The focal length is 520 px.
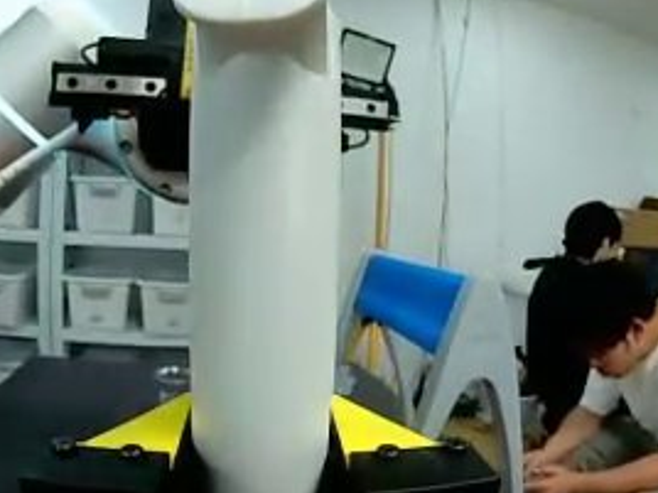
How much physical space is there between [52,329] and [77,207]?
542 mm

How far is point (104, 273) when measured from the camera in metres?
2.297

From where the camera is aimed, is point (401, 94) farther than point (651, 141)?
No

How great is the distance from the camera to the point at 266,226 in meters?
0.084

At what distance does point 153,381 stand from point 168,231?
1.301m

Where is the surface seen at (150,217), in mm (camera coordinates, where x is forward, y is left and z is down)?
(2123, 758, -123)

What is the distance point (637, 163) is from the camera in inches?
134.99

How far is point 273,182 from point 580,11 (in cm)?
404.2

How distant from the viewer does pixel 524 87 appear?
122.42 inches

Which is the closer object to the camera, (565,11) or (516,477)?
(516,477)

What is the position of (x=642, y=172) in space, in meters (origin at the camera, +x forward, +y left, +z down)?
(3.446, -2.433, -0.514)

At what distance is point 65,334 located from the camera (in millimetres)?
1987

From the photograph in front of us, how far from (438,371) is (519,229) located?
298.5 cm

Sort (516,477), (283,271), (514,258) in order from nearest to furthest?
(283,271)
(516,477)
(514,258)

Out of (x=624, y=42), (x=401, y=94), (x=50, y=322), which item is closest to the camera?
(x=50, y=322)

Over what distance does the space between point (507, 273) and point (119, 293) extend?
6.454ft

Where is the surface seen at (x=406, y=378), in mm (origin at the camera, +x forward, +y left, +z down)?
(2838, -444, 744)

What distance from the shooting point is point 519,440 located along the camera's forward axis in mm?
388

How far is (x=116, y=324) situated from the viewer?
2048 millimetres

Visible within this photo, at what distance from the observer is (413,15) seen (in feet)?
9.426

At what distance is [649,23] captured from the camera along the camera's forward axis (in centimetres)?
321.9

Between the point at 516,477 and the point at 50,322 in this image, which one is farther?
the point at 50,322

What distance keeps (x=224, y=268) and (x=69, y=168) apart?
7.336ft
